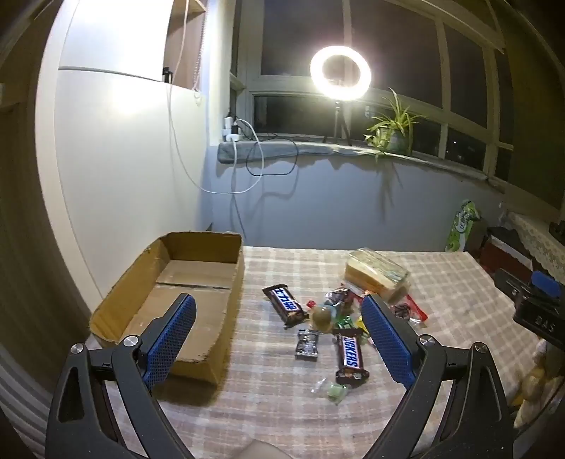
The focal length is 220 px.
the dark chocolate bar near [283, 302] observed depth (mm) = 301
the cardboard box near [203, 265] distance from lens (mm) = 394
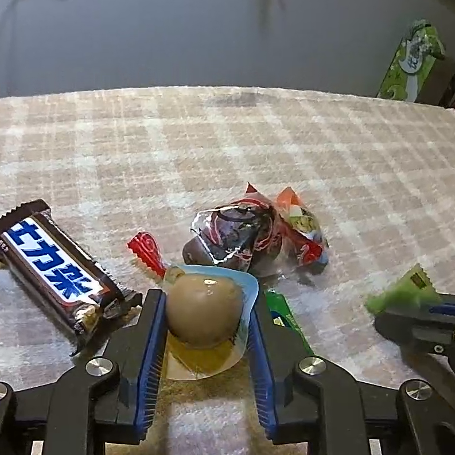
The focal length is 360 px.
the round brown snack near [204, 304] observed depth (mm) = 105
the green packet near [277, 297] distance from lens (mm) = 159
